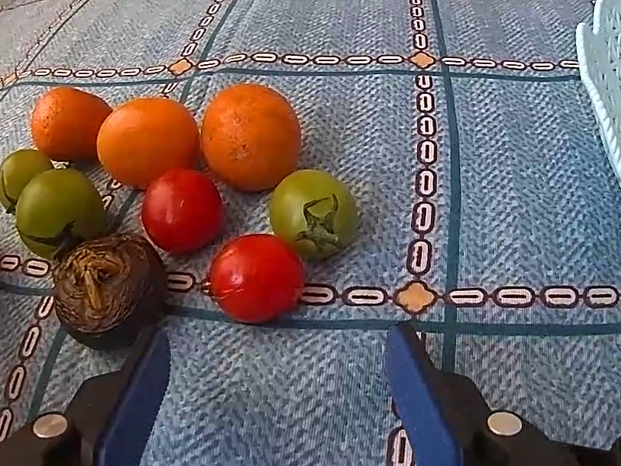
required jaw opening for the red tomato seen at (253, 272): 2.7cm
range to the dark brown wrinkled fruit seen at (110, 286): 13.9cm
the red tomato seen at (253, 272) camera range: 13.5cm
